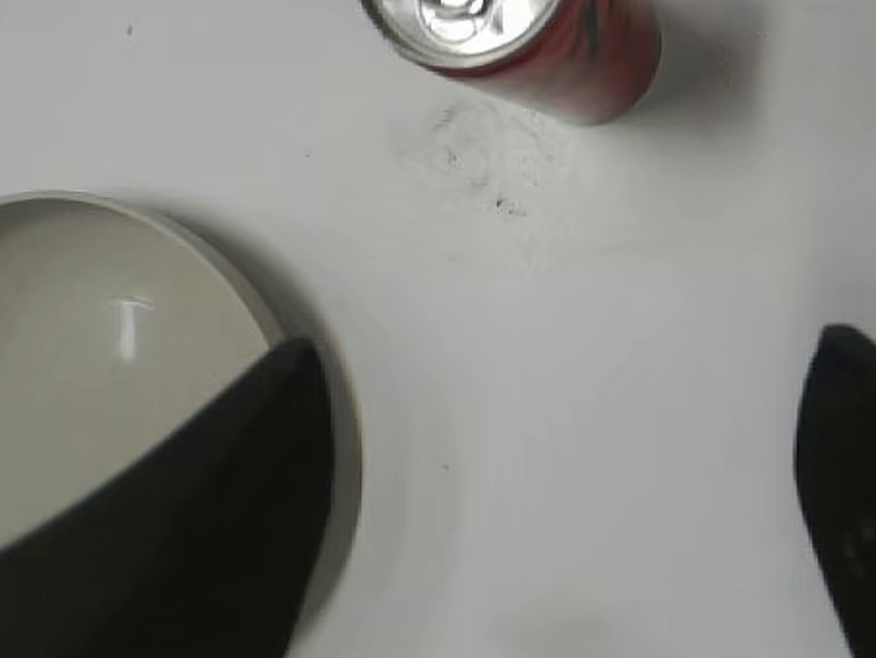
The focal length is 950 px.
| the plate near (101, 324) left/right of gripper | left |
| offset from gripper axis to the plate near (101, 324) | left: 18.5 cm / down: 12.8 cm |
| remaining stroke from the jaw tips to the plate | 24.0 cm |
